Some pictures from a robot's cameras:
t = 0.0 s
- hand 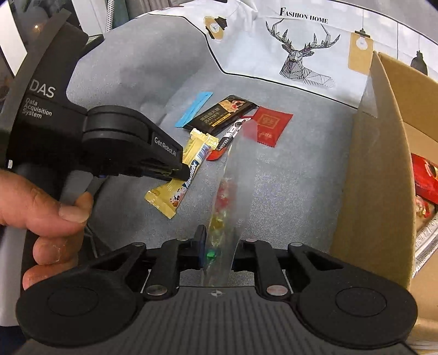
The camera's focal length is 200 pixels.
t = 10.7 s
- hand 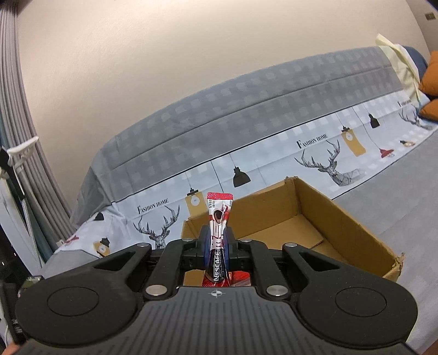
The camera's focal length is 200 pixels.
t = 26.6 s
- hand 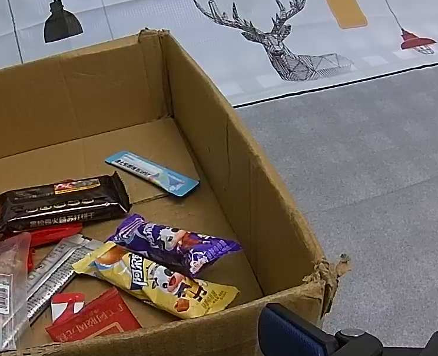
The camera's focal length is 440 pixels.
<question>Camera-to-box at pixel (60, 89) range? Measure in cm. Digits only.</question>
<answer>42.9</answer>
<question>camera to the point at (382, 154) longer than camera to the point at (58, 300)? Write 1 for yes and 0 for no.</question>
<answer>1</answer>
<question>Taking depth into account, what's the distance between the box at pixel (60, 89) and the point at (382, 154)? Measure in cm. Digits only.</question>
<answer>34.8</answer>
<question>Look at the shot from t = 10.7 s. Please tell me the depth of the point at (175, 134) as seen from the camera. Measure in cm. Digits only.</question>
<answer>70.7</answer>
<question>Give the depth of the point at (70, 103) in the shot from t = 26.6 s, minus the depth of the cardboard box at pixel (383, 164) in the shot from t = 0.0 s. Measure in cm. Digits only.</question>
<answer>32.5</answer>
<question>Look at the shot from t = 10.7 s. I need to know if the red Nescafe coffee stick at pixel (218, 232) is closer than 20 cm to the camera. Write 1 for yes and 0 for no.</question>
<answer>1</answer>
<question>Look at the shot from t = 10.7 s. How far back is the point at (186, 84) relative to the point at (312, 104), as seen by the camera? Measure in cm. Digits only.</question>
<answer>13.7</answer>
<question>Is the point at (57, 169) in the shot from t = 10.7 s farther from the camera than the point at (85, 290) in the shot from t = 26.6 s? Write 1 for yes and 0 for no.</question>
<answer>1</answer>
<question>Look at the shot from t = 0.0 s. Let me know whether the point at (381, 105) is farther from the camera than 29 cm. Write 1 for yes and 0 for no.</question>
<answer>0</answer>
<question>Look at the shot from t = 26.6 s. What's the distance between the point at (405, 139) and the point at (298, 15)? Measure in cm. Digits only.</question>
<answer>28.7</answer>
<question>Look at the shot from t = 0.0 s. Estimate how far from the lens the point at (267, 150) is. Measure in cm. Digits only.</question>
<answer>26.5</answer>
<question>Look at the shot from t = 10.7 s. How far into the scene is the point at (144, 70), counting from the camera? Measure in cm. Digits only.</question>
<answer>77.8</answer>
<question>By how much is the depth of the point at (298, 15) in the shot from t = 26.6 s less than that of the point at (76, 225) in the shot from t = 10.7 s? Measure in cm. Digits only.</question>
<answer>11.0</answer>
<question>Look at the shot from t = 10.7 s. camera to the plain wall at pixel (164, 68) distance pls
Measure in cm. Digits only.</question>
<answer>78.0</answer>
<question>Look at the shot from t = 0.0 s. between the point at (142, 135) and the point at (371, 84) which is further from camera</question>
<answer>point at (371, 84)</answer>
